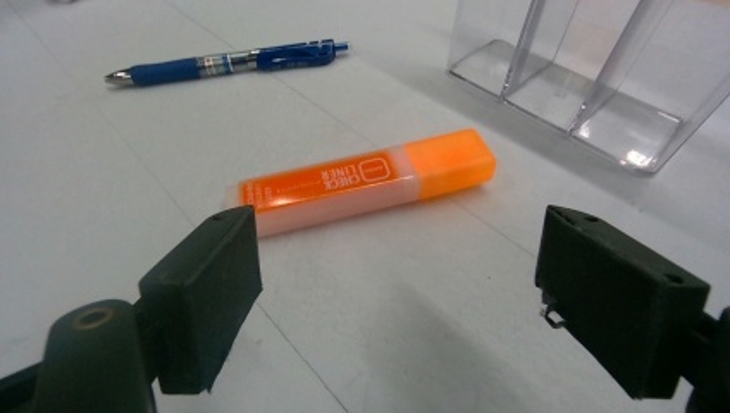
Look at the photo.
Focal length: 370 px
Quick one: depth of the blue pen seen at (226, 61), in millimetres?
229 millimetres
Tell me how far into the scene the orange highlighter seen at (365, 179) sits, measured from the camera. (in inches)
6.1 inches
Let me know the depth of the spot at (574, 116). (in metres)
0.193 metres
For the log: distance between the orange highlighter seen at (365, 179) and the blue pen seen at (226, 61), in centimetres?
13.7 centimetres
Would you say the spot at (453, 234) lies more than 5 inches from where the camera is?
yes
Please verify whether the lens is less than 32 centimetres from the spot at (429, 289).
yes
